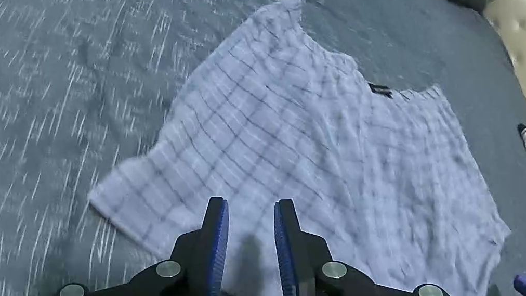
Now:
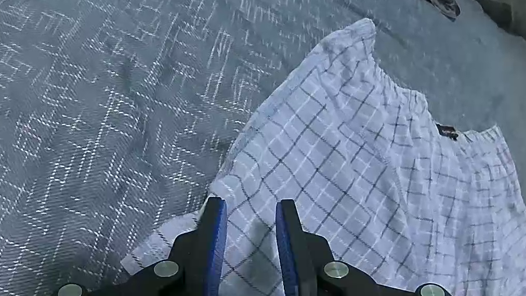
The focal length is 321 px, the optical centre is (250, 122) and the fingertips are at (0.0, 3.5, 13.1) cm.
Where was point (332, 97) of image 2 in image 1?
[261, 60]
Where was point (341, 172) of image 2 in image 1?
[269, 120]
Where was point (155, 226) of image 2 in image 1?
[113, 167]
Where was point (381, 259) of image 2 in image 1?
[314, 193]
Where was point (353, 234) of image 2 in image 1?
[285, 172]
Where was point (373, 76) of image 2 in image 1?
[300, 42]
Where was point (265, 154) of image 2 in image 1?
[201, 105]
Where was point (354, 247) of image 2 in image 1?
[287, 184]
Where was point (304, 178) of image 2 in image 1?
[237, 126]
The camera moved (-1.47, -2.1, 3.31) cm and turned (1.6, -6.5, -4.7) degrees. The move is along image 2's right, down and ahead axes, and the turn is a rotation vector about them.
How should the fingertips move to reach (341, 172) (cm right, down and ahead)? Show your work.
Same point in image 1: (269, 120)
Lens distortion: small
Corrected for the turn = (269, 120) rotated by (-1.6, 6.5, 4.7) degrees = (306, 132)
Parallax in y = 132 - 172 = -40 px
Pixels from centre = 132 - 122 = 10 px
Depth = (focal length * move down - pixels from centre * move ahead) / parallax = (321 * (-2.1) - 10 * 3.31) / (-40) = (-674.1 - 33.1) / (-40) = -707.2 / (-40) = 17.7 cm
Right of the camera ≈ 5.2 cm
Down from the camera ≈ 2.9 cm
Offset = (right, down, depth) - fingertips = (5.2, 2.9, 17.7) - (0.0, 3.5, 13.1) = (5.2, -0.6, 4.6) cm
Between the fingers? no
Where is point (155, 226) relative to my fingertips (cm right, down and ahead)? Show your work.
Same point in image 1: (113, 167)
Lens distortion: large, but it has little effect on this depth
Corrected for the turn = (113, 167) rotated by (-1.6, 6.5, 4.7) degrees = (150, 165)
Parallax in y = 165 - 226 = -61 px
Pixels from centre = 165 - 122 = 43 px
Depth = (focal length * move down - pixels from centre * move ahead) / parallax = (321 * (-2.1) - 43 * 3.31) / (-61) = (-674.1 - 142.33) / (-61) = -816.43 / (-61) = 13.4 cm
Right of the camera ≈ -4.2 cm
Down from the camera ≈ 4.7 cm
Offset = (right, down, depth) - fingertips = (-4.2, 4.7, 13.4) - (0.0, 3.5, 13.1) = (-4.2, 1.2, 0.3) cm
Between the fingers? maybe
